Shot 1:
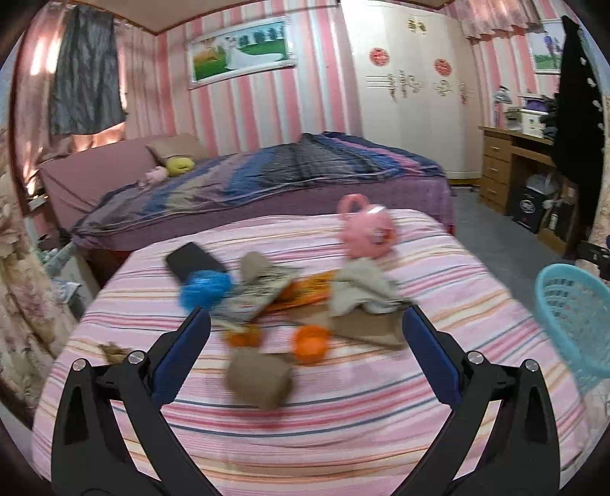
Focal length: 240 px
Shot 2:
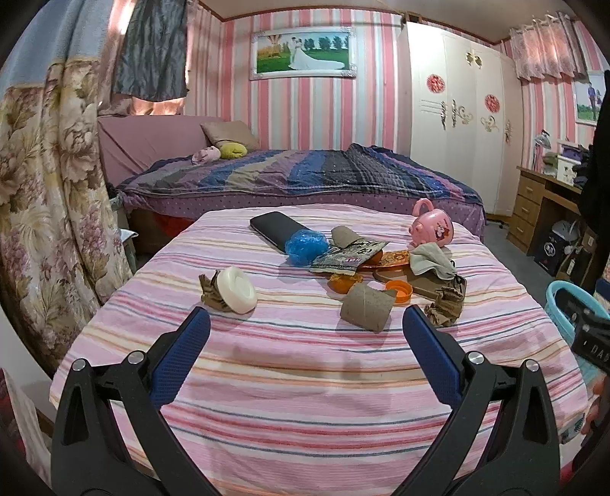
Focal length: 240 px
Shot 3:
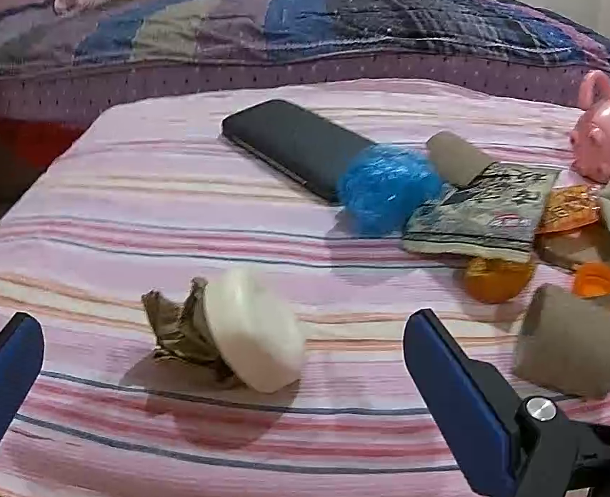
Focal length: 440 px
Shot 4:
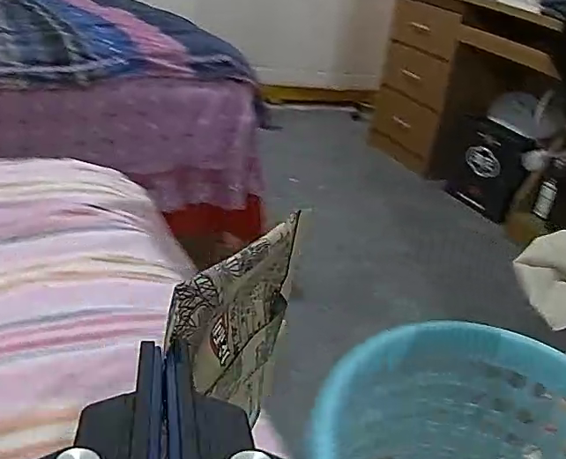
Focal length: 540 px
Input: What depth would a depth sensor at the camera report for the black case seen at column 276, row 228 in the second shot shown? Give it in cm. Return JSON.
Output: {"answer_cm": 47}
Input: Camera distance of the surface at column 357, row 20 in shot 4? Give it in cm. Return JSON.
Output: {"answer_cm": 262}
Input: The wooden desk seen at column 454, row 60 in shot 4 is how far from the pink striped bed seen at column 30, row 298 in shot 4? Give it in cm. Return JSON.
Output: {"answer_cm": 186}
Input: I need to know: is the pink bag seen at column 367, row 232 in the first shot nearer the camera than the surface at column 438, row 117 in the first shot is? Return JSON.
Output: {"answer": true}
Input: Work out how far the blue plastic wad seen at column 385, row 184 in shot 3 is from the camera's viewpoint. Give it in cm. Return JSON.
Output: {"answer_cm": 27}
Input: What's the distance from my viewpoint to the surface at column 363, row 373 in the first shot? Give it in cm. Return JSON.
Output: {"answer_cm": 19}
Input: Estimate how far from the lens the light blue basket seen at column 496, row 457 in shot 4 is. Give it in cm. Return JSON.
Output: {"answer_cm": 39}
